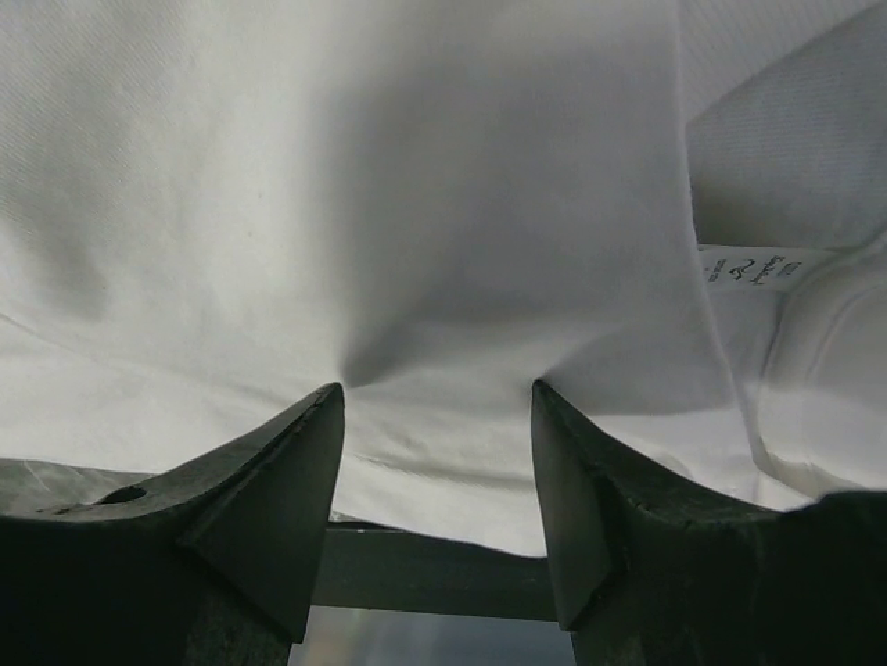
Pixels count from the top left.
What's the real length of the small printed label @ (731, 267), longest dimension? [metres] About 0.022 metres.
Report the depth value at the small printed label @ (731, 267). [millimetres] About 112 millimetres.
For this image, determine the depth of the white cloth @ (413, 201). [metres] About 0.111 metres.
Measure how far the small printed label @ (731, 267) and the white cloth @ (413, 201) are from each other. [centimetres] About 6.7 centimetres.
